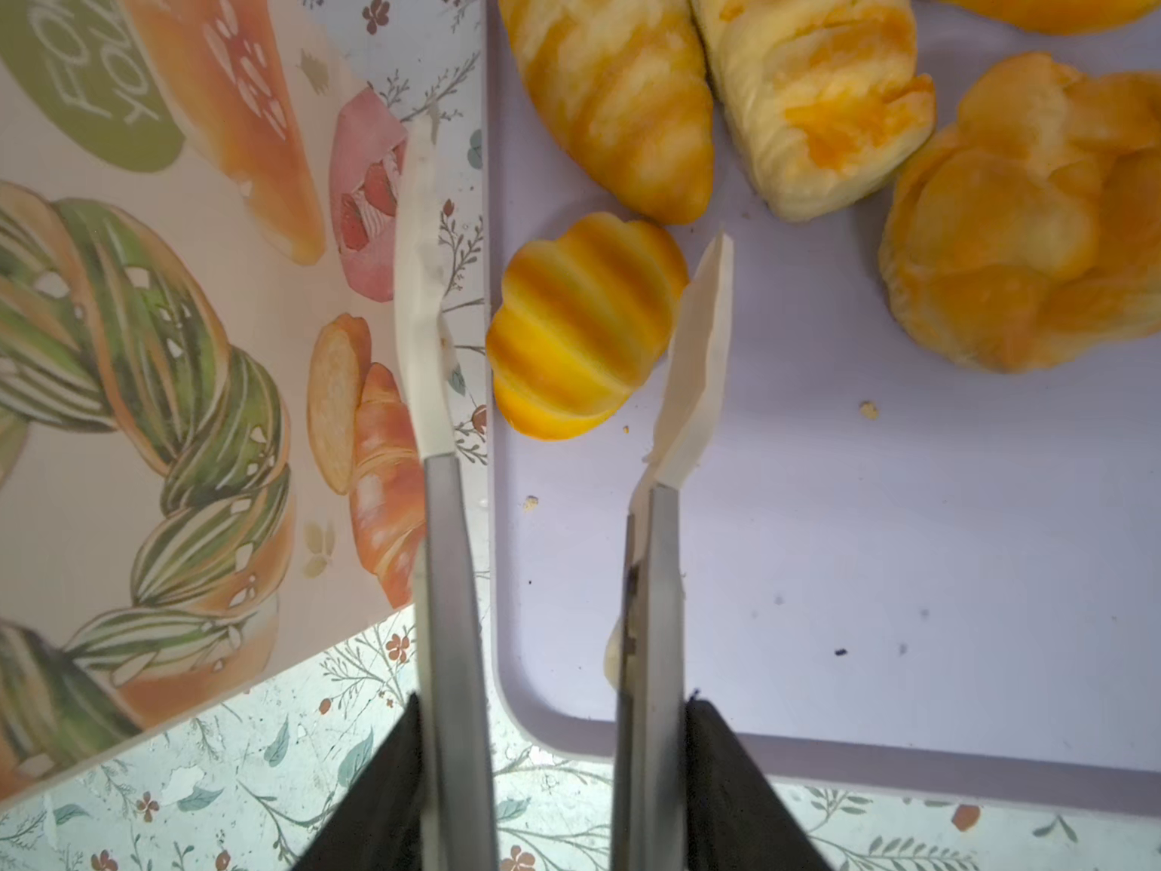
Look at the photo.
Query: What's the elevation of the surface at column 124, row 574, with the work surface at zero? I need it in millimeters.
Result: Around 140 millimetres
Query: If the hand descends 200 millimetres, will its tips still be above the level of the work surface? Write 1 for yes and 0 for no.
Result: 0
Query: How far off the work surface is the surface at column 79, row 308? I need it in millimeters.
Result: Around 151 millimetres
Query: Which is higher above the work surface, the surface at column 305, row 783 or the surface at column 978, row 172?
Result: The surface at column 978, row 172
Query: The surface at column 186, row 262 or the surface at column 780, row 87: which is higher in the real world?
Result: The surface at column 186, row 262
